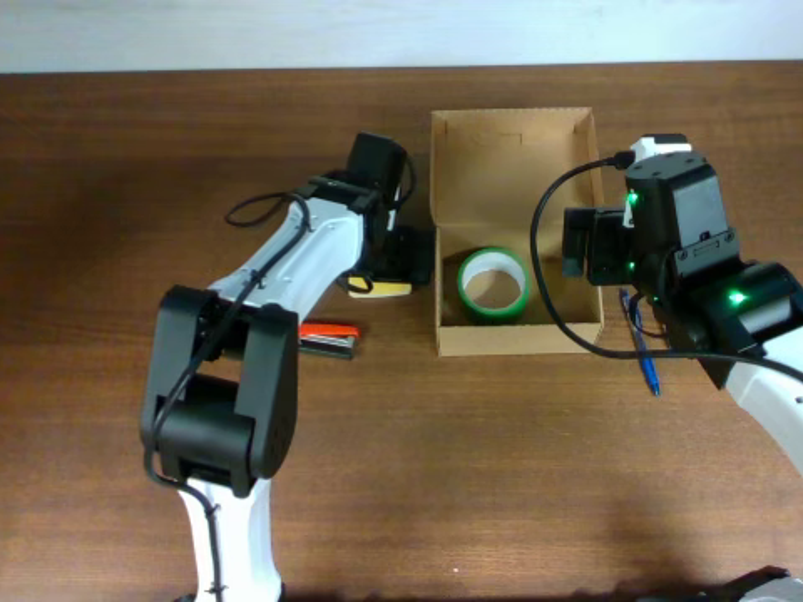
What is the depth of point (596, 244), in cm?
66.6
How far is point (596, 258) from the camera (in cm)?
67.0
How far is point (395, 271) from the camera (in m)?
0.873
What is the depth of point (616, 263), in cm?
67.5
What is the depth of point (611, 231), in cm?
66.3
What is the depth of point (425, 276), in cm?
89.2
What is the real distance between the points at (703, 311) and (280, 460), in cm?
31.7
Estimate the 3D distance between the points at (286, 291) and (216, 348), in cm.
6.7
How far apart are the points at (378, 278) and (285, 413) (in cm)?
34.6
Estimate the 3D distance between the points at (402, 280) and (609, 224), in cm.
29.2
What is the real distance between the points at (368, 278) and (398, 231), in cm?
6.4
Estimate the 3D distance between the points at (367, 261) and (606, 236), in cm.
26.7
